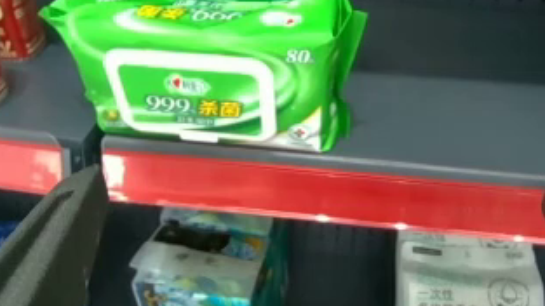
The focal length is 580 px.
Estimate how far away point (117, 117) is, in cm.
41.1
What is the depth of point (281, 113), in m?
0.389
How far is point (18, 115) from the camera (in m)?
0.441
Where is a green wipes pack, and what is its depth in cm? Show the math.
Location: (201, 59)
Edge pixels: (76, 62), (351, 71)
Size in the image = sqrt((351 - 76)^2 + (71 - 62)^2) = 275 px
Real size: about 18.3 cm
Depth = focal length * real size / size in the image = 580 * 18.3 / 275 = 38.6 cm
